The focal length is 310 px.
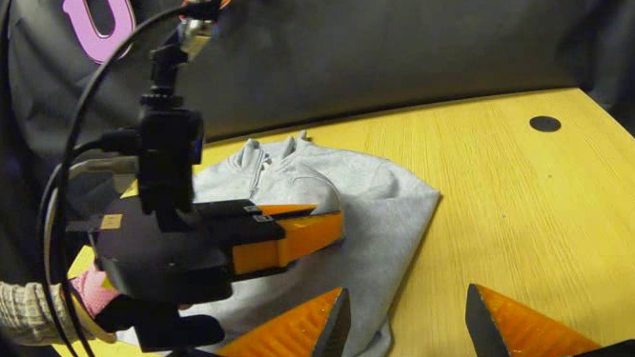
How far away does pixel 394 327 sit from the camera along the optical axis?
0.239 m

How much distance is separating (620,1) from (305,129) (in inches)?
30.41

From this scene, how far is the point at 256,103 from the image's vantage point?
0.643m

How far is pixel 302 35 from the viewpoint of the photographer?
52.5 centimetres

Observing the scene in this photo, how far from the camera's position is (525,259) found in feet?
0.771

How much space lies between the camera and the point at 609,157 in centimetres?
27.6

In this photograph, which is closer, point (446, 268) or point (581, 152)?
point (446, 268)

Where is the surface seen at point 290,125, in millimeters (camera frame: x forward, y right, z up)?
(669, -63, 132)

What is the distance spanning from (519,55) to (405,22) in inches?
9.05

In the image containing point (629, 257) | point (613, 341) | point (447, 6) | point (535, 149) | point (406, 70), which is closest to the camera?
point (613, 341)

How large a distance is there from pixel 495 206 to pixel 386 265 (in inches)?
5.95

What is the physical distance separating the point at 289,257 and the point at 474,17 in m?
0.525

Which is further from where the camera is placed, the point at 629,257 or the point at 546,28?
the point at 546,28

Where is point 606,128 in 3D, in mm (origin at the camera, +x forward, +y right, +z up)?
(318, 453, 90)

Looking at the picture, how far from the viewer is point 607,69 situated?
38.4cm

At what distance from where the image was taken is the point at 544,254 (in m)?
0.228

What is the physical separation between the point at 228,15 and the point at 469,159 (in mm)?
547

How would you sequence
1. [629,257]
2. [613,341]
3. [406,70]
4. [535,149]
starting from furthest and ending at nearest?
1. [406,70]
2. [535,149]
3. [629,257]
4. [613,341]

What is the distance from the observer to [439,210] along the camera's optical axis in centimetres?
33.3

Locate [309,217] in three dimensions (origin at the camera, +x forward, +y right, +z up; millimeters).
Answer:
(266, -8, -38)

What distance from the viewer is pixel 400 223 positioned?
12.36 inches

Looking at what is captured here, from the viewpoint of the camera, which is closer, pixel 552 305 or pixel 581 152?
pixel 552 305

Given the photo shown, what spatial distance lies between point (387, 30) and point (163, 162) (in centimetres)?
47.3
